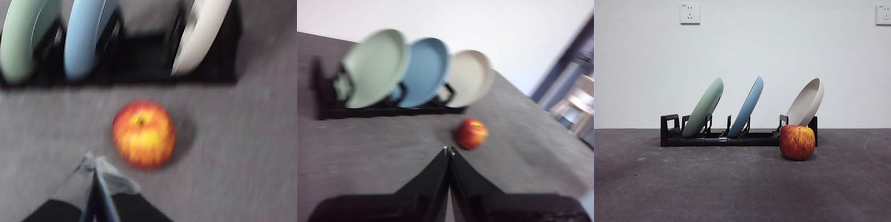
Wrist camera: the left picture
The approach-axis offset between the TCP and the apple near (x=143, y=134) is 223 millimetres.
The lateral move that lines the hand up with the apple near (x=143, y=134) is 51 millimetres to the right.
